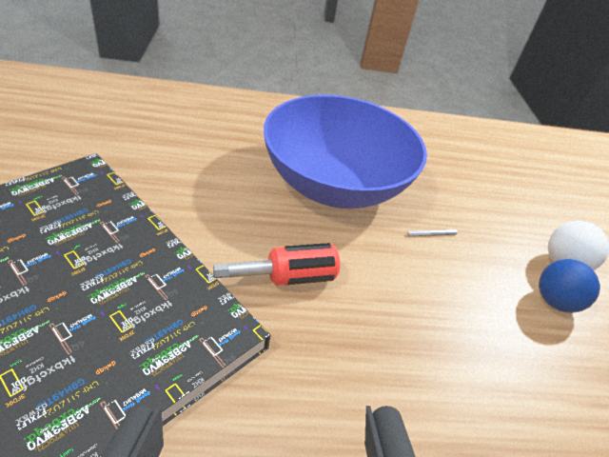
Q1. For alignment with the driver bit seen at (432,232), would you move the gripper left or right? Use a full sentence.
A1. To bring the tool in line with the driver bit seen at (432,232), nudge it right.

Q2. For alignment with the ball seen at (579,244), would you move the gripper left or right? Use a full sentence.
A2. To bring the tool in line with the ball seen at (579,244), nudge it right.

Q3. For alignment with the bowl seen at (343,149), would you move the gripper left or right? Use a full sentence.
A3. To bring the tool in line with the bowl seen at (343,149), nudge it right.

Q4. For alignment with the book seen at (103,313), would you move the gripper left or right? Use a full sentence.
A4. To bring the tool in line with the book seen at (103,313), nudge it left.

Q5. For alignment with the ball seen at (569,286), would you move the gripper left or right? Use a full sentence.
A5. To bring the tool in line with the ball seen at (569,286), nudge it right.

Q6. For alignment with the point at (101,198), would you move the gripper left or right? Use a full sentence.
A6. To bring the tool in line with the point at (101,198), nudge it left.

